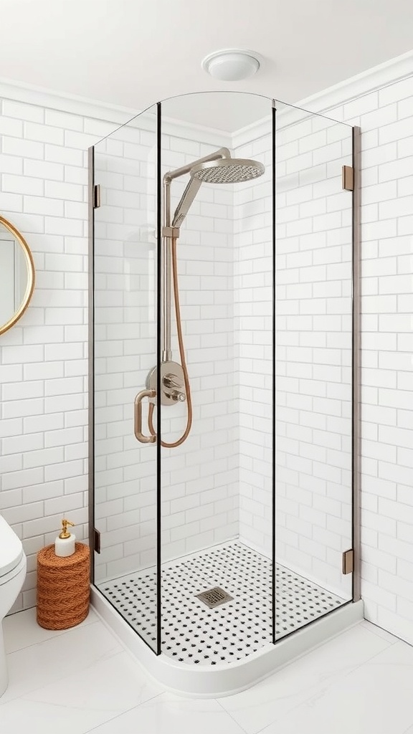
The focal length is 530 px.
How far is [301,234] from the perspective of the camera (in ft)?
6.66

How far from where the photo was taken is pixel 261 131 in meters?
1.89

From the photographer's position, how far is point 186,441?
6.48 feet

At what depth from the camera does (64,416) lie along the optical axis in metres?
2.49

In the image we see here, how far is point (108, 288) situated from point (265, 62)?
109 cm

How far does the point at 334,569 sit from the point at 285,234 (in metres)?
1.42

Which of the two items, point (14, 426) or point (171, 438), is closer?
point (171, 438)

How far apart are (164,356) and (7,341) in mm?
811

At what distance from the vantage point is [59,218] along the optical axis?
7.96 ft

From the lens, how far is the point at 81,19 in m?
1.78

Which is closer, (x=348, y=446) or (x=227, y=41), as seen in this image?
(x=227, y=41)

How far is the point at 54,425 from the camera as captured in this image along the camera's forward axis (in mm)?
2465

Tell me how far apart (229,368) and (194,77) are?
121cm

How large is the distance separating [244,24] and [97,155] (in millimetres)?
887

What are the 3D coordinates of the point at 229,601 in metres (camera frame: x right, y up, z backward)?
(0.10, -0.96, -2.19)

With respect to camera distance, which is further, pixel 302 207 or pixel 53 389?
pixel 53 389

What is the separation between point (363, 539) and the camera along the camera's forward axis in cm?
235

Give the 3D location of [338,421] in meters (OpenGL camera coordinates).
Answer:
(0.56, -0.23, -2.25)

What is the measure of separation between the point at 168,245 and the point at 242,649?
1521mm

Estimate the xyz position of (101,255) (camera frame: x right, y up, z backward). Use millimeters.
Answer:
(-469, 498, -2387)

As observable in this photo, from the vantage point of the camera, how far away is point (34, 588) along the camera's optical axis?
246 centimetres
